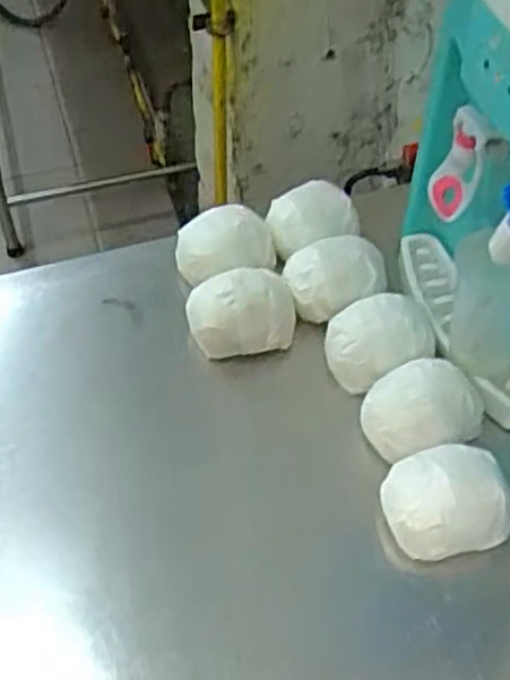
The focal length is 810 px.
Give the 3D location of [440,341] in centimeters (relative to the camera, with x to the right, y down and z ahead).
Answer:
(16.0, 0.0, 72.0)

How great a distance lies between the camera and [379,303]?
727 millimetres

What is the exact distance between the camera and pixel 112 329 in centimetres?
76.6

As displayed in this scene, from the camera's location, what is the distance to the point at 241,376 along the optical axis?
0.76 meters

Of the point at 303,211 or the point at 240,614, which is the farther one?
the point at 303,211

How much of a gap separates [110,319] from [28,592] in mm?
260

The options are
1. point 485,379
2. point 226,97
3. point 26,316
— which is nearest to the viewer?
point 485,379

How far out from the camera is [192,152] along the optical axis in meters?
1.78

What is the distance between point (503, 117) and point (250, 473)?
0.35m

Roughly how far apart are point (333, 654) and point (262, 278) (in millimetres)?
307

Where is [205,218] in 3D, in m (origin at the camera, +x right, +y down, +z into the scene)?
(-0.049, -0.120, 0.797)

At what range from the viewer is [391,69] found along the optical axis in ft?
4.27

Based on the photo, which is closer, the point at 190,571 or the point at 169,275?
the point at 190,571

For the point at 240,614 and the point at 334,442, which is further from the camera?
the point at 334,442

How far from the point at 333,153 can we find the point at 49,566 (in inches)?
38.12

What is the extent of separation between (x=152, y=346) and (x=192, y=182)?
44.55 inches

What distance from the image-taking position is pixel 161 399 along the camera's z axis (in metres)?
0.74

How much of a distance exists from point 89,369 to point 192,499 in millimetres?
154

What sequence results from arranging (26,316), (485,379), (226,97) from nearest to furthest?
(485,379) → (26,316) → (226,97)

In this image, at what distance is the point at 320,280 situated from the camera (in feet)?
2.47

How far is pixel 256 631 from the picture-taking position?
2.066 ft

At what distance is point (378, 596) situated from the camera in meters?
0.64

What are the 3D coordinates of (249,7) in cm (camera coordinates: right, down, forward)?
(-0.8, -47.7, 114.3)
